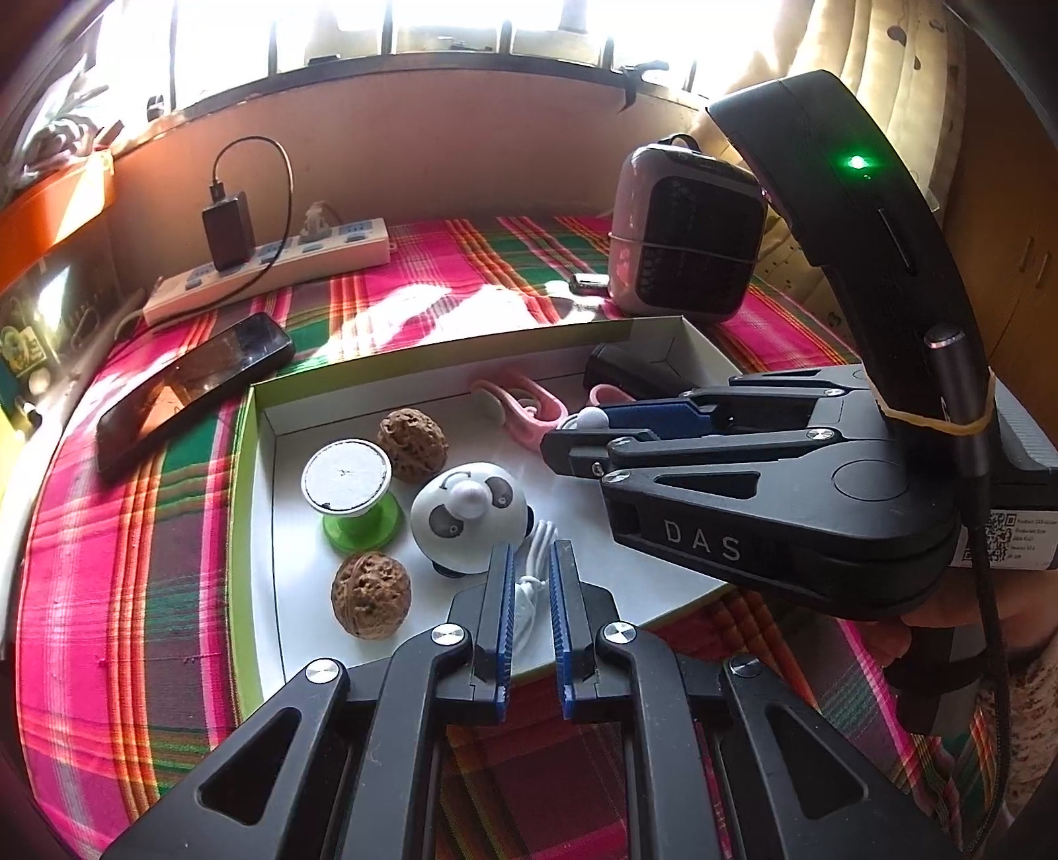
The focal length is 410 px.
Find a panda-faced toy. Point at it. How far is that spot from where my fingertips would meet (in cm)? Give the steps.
Where the fingertips would meet: at (528, 556), depth ≈ 13.1 cm
Panda-faced toy: at (467, 513), depth ≈ 14.3 cm
Forward = object depth - fingertip depth = 14.3 - 13.1 = 1.2 cm
Right of the fingertips ≈ -2.2 cm
Down from the fingertips ≈ -1.2 cm
Distance = sqrt(forward^2 + right^2 + down^2) = sqrt(1.2^2 + (-2.2)^2 + (-1.2)^2) = 2.8 cm
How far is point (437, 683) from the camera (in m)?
0.068
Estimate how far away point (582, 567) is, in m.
0.155
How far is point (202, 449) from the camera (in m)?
0.172
